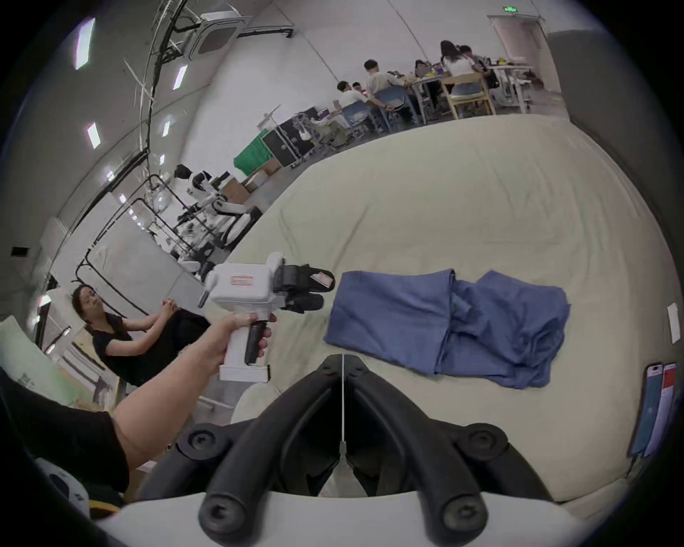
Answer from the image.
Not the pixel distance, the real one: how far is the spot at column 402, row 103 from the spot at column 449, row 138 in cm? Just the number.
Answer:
238.4
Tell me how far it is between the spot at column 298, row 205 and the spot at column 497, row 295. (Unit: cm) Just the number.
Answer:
101.9
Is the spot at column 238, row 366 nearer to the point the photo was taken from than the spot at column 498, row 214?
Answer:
Yes
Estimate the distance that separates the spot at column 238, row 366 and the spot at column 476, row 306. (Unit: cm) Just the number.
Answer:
39.3
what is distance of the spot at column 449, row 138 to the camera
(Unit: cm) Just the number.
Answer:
71.2
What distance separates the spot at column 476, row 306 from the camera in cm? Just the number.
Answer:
27.5
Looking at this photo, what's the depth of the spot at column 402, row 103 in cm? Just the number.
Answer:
217.0
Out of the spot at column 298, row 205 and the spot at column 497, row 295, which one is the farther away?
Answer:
spot at column 298, row 205
